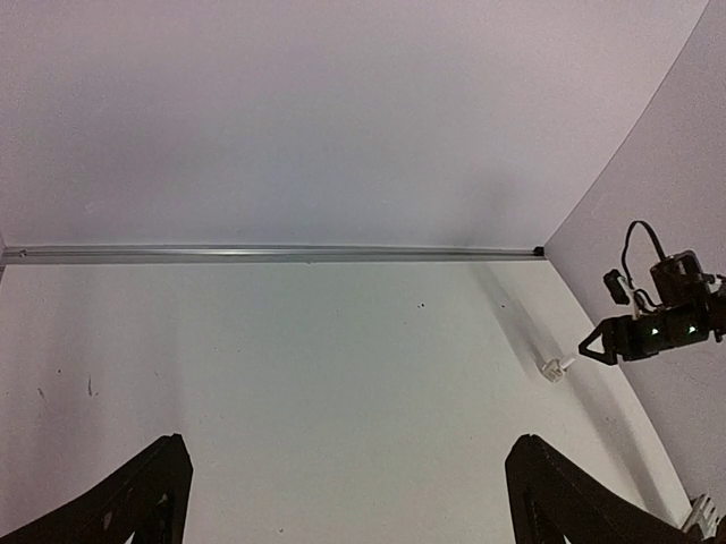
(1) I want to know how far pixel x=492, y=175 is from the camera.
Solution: From where the picture was taken, pixel x=492, y=175 is about 664 mm away.
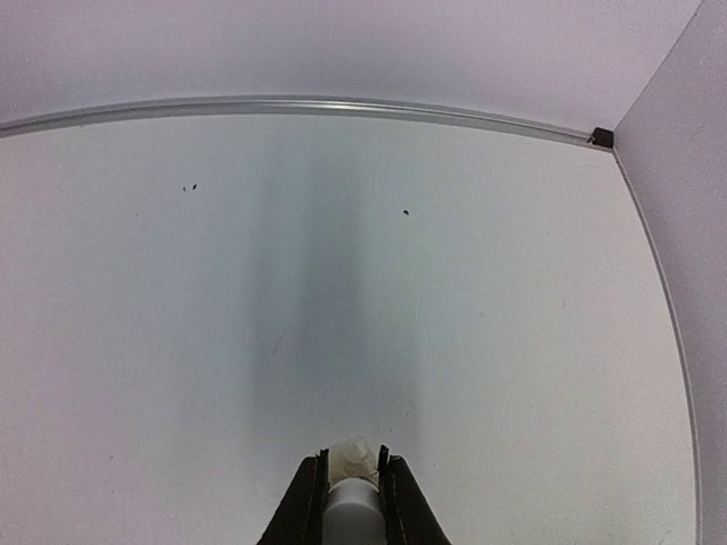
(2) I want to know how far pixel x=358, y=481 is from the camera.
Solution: From where the picture was taken, pixel x=358, y=481 is about 87 mm away.
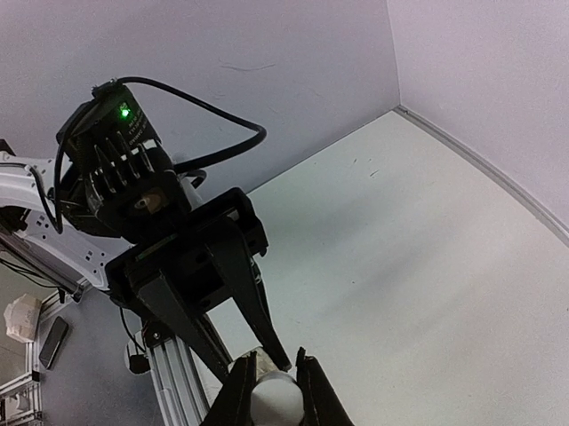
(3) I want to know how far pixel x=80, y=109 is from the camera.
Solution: From where the picture was taken, pixel x=80, y=109 is about 180 mm away.
